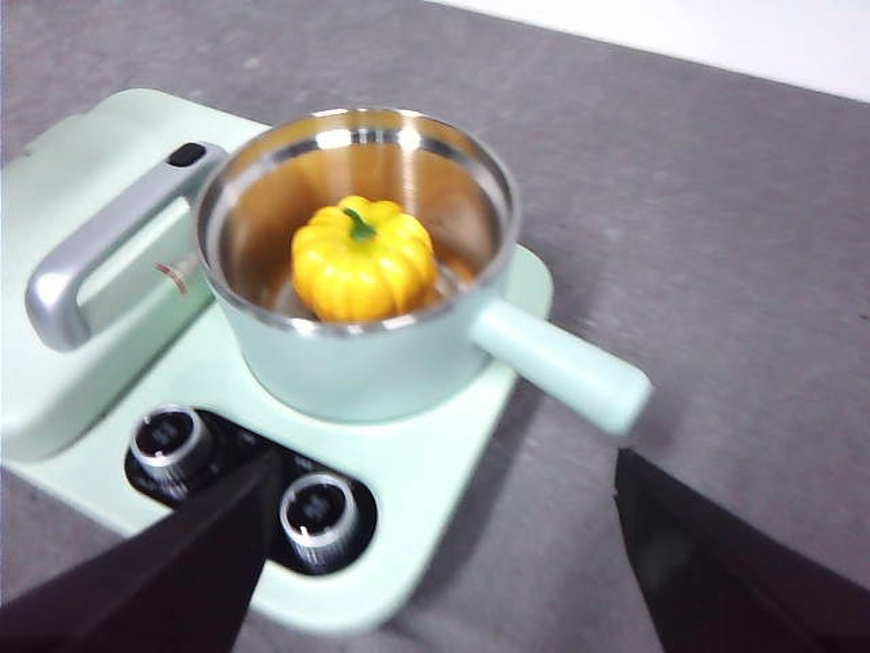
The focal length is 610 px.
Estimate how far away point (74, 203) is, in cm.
37.2
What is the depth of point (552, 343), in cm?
27.5
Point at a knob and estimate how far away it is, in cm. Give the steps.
Location: (318, 506)
Endpoints: (299, 478), (342, 555)
Span in pixels = √((342 − 299)² + (555 − 478)²) = 88 px
True span ≈ 3.9 cm
Distance from the camera = focal length × true span / span in pixels = 610 × 3.9 / 88 = 27.0 cm
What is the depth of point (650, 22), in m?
0.641
